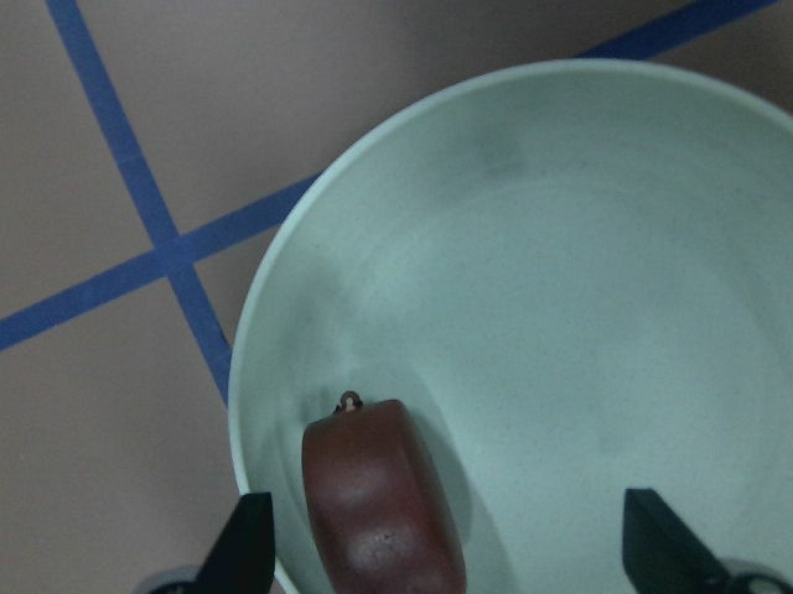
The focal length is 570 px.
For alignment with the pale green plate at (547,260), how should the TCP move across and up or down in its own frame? Move 3.3 centimetres right and 6.7 centimetres up.
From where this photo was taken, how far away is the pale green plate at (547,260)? The depth is 17.8 centimetres.
